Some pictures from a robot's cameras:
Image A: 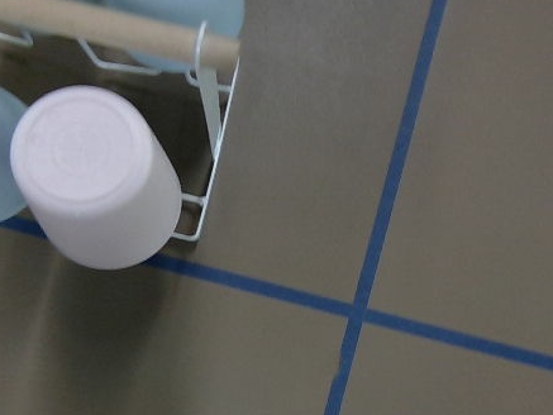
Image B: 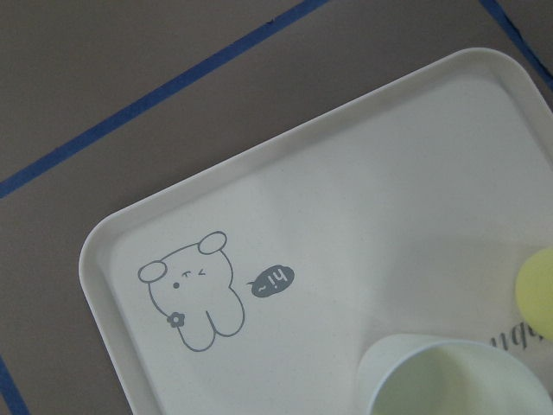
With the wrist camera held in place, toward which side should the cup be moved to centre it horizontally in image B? left
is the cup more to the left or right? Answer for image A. left
